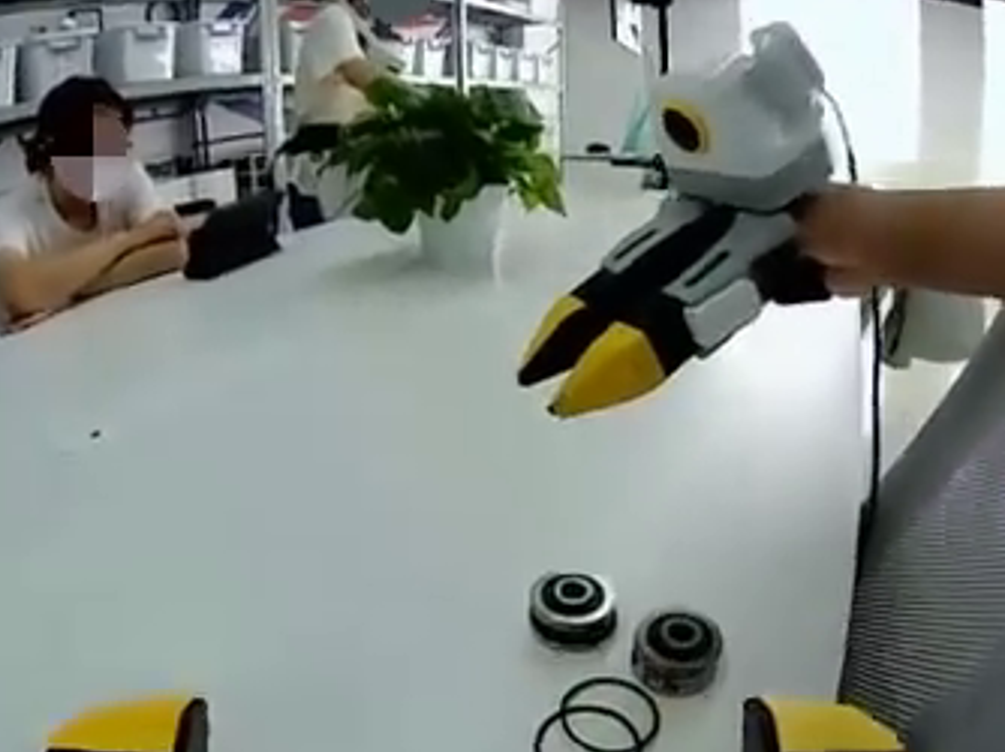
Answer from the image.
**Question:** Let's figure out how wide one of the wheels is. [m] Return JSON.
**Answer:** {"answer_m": 0.042}

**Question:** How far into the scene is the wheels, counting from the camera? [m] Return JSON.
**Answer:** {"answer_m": 0.294}

